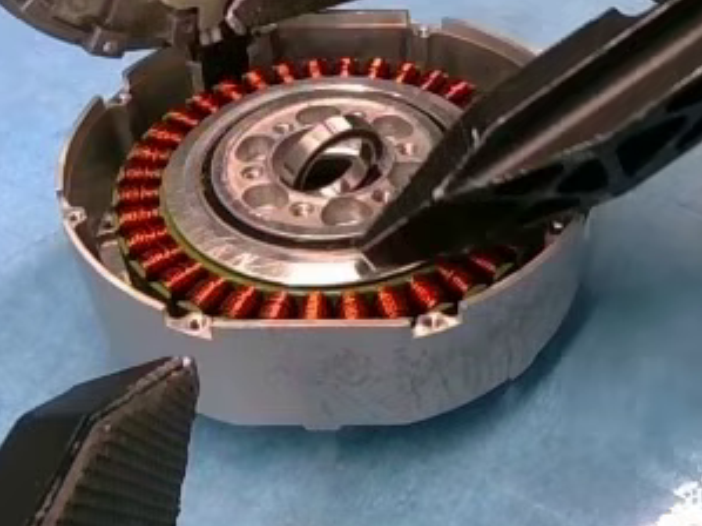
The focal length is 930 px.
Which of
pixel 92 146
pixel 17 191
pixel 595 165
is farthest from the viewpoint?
pixel 17 191

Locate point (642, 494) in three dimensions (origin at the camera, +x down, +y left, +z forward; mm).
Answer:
(39, -49, 153)

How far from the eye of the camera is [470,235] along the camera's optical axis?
0.472 feet

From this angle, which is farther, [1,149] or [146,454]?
[1,149]

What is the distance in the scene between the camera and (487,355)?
0.481 feet

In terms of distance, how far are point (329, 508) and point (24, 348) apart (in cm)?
7.1

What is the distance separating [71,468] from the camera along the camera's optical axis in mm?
76

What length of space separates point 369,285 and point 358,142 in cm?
3.0

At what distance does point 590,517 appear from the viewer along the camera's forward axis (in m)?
0.150

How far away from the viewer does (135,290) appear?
0.143 metres

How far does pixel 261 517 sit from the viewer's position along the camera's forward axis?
5.97 inches

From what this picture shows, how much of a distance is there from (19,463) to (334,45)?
0.405 ft

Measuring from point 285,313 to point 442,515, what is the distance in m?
0.042

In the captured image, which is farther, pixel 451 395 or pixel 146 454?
pixel 451 395

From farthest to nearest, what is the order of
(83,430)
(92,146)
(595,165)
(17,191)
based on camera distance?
(17,191) → (92,146) → (595,165) → (83,430)

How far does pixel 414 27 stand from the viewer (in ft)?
0.603

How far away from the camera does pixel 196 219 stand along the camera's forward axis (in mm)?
153

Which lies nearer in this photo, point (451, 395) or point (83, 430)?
point (83, 430)

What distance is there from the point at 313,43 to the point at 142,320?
0.070 meters

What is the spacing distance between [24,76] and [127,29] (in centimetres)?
9.8

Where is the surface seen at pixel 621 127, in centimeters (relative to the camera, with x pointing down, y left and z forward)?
(-1.9, -3.8, 12.9)

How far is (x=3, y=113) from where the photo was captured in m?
0.236

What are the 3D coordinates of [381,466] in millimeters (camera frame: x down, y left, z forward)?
(34, -5, 156)
